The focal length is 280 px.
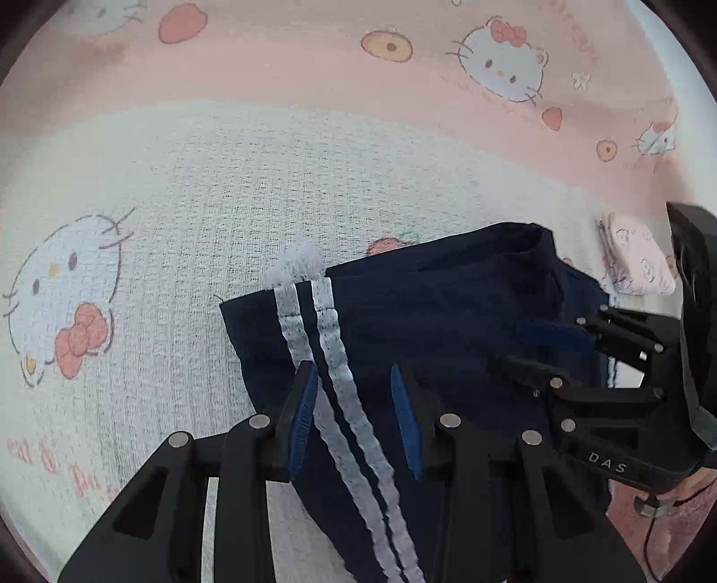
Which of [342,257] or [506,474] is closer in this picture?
[506,474]

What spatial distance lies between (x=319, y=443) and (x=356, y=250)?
0.124 metres

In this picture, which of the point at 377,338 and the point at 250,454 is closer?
the point at 250,454

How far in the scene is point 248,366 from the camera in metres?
0.143

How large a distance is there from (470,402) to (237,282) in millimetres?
173

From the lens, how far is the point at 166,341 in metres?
0.136

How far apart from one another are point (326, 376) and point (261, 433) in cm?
7.5

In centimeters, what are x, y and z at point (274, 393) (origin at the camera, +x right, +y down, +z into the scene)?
(-4.6, 5.2, 14.1)

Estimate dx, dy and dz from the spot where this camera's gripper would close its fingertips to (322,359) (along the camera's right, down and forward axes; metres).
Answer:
(-0.018, -0.001, 0.016)

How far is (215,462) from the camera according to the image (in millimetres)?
64

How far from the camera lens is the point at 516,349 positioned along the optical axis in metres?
0.189

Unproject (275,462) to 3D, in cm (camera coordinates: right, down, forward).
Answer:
(-2.3, 4.6, 6.5)

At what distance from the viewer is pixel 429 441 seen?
0.240 ft

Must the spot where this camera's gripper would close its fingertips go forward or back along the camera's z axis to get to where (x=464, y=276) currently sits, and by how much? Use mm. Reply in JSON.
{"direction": "forward", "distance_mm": 55}

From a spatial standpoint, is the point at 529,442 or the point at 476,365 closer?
the point at 529,442

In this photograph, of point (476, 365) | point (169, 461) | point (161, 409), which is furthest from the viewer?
point (476, 365)

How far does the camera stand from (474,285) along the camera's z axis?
0.186m

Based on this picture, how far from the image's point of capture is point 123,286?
0.135 m

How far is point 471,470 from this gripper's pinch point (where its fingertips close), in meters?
0.080

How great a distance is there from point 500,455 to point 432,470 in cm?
2.2

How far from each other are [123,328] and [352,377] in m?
0.151

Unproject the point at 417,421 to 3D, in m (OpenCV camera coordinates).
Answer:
(0.019, 0.039, 0.081)

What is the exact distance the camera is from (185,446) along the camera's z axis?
63mm

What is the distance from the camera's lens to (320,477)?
0.134 metres

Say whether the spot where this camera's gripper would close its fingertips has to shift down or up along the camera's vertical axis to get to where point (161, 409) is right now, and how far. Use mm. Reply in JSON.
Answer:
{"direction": "down", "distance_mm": 32}

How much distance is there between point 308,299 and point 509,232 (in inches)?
6.72

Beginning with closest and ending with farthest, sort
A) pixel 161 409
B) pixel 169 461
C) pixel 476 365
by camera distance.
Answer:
1. pixel 169 461
2. pixel 161 409
3. pixel 476 365
